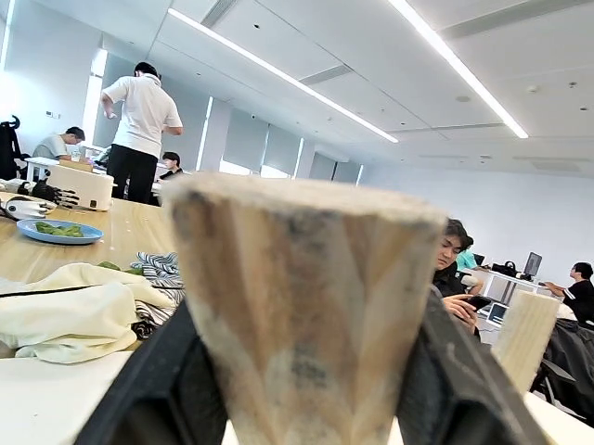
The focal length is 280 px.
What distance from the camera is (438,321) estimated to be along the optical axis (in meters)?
0.06

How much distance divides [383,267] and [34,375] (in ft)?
1.40

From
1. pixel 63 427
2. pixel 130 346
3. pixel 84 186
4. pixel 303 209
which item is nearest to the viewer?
pixel 303 209

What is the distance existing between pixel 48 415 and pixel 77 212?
0.96 m

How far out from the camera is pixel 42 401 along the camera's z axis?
0.28 metres

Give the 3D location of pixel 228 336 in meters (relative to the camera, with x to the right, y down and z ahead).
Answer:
(-0.017, 0.020, 0.061)

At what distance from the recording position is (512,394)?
50 mm

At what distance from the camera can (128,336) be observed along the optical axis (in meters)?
0.39

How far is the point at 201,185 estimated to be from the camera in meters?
0.05

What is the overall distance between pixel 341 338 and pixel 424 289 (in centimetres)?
2.0

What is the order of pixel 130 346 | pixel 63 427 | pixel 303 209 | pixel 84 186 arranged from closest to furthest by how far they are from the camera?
pixel 303 209 → pixel 63 427 → pixel 130 346 → pixel 84 186

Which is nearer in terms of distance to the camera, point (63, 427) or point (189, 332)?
point (189, 332)

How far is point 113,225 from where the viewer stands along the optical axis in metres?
0.95

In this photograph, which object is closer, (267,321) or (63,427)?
(267,321)

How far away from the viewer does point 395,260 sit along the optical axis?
5.3 cm

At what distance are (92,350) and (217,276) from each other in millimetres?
406

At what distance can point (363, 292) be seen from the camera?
0.05 metres

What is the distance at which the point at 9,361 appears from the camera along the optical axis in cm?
31.2

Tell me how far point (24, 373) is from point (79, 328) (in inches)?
2.54

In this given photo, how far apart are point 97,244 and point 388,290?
89.7cm

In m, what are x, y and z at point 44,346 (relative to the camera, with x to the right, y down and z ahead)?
(-0.314, 0.122, 0.334)

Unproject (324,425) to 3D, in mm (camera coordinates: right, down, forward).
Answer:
(4, 43, 66)

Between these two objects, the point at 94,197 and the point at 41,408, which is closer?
the point at 41,408
